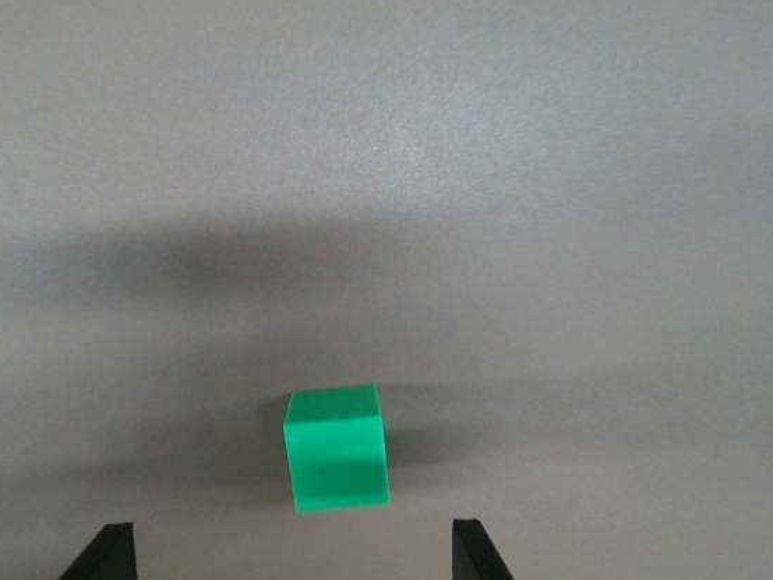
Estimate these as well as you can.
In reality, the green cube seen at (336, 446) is 0.036 m wide.
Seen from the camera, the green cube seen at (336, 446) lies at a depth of 0.198 m.
